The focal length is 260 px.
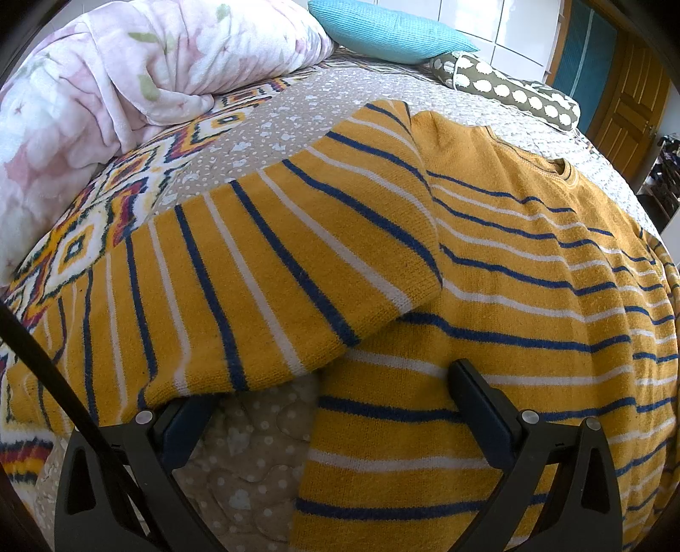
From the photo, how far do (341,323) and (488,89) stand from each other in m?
0.645

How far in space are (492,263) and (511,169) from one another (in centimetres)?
14.6

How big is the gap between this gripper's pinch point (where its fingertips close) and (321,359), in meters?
0.041

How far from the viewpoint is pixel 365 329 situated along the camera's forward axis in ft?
0.300

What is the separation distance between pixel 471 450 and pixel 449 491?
0.76 inches

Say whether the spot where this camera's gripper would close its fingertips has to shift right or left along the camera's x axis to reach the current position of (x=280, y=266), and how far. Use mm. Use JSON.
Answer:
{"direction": "left", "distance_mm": 26}

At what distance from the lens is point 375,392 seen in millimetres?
89

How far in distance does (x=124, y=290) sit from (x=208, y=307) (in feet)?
0.204

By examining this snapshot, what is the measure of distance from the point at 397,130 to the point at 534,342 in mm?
152

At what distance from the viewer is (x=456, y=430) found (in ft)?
0.272

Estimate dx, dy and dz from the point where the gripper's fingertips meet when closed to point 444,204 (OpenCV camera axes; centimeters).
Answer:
(7.0, -8.8, 2.5)

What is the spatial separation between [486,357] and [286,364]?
0.281 feet

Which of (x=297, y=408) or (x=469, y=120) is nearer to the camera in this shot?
(x=297, y=408)

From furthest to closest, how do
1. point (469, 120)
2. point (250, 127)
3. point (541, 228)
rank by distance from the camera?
point (469, 120) > point (250, 127) > point (541, 228)

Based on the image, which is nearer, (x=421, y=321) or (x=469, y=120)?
(x=421, y=321)

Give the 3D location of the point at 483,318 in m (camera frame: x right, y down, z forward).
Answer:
(0.069, 0.016, 0.111)

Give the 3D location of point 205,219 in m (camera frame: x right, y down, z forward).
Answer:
(-0.079, -0.039, 0.138)

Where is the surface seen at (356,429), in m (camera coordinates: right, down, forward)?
(0.006, 0.051, 0.082)

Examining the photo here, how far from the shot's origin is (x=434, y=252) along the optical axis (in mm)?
101

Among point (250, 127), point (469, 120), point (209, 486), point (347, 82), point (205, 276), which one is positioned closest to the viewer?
point (209, 486)

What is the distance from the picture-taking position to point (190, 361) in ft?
0.300

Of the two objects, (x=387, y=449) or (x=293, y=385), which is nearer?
(x=387, y=449)

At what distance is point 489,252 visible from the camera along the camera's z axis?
0.135 m

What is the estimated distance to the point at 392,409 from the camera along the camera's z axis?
8.5 centimetres

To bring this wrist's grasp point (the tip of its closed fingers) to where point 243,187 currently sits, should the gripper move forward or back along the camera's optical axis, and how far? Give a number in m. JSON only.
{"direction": "forward", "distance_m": 0.023}

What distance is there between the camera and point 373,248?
0.106m

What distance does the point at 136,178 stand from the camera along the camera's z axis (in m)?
0.191
